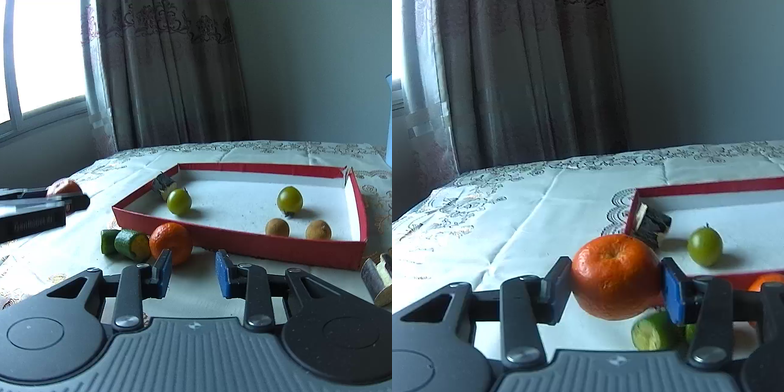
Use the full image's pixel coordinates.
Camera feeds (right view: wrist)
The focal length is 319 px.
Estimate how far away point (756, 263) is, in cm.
27.8
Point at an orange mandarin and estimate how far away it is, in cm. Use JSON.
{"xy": [614, 275], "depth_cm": 12.5}
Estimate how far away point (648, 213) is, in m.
0.318
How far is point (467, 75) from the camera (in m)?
0.729
